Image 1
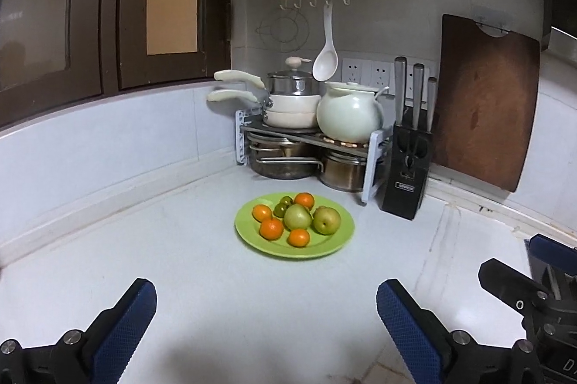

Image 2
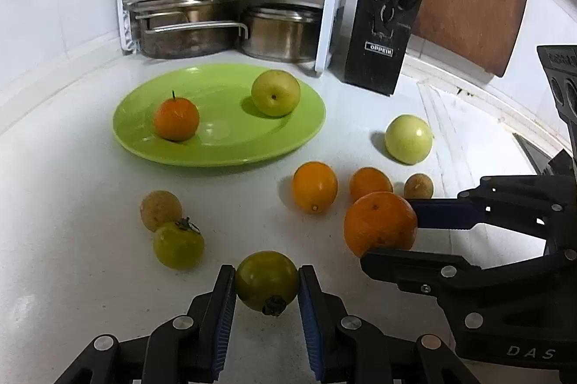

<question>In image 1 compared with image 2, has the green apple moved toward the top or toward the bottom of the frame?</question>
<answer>toward the bottom</answer>
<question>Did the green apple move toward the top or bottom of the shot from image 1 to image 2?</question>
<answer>top</answer>
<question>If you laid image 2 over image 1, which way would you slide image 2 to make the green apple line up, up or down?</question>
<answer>down</answer>
